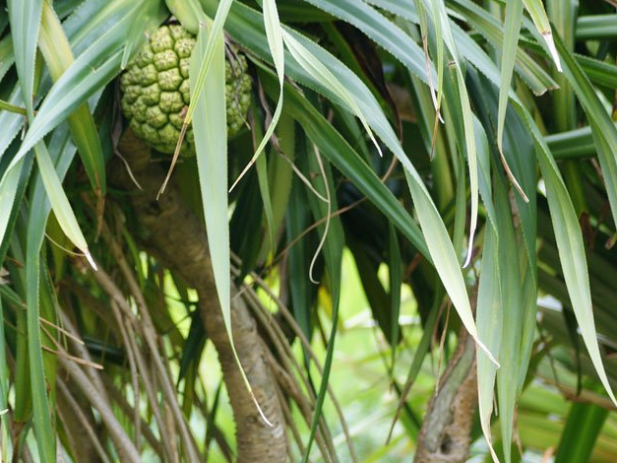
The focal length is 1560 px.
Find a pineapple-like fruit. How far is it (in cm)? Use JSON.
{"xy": [172, 90], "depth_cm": 206.2}
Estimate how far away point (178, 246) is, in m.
2.338
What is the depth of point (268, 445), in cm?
238.1
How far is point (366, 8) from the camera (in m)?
2.057
